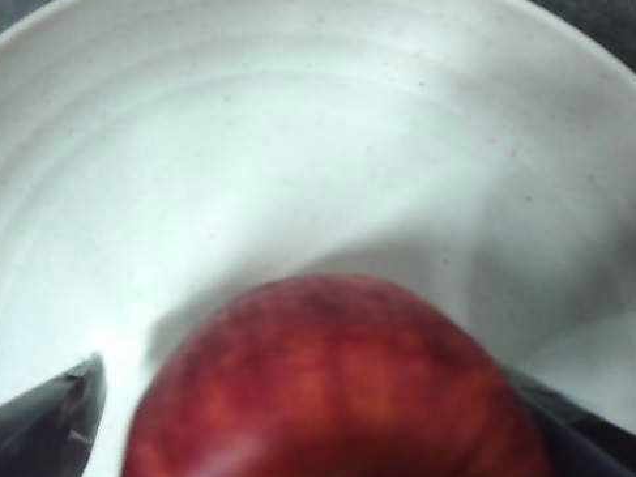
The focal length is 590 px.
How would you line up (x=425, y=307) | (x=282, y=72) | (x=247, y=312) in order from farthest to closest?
(x=282, y=72) → (x=425, y=307) → (x=247, y=312)

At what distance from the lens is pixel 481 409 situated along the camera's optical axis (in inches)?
3.02

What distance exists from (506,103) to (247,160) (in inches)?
2.19

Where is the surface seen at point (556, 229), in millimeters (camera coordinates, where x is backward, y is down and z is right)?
(-128, -2, 51)

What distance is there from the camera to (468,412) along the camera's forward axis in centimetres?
7.6

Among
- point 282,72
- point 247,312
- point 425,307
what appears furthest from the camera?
point 282,72

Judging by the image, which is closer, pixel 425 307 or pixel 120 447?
pixel 425 307

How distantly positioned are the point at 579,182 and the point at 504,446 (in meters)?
0.069

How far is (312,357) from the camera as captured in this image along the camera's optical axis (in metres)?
0.075

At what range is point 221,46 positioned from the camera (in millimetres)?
125

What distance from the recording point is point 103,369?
12.6 centimetres

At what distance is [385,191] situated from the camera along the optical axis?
0.131m

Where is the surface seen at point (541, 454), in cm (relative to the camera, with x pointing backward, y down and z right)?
(-8.4, 3.0, 3.1)

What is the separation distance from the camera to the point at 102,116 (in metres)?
0.129

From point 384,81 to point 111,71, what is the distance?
0.190 feet

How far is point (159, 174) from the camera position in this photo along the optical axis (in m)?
0.133

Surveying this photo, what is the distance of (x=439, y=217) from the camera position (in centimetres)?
13.1

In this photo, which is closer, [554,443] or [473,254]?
[554,443]

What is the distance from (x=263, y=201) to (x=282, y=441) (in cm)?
7.1

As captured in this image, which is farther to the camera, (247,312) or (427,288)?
(427,288)

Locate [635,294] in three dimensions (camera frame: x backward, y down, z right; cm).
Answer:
(-12.6, 1.2, 6.6)
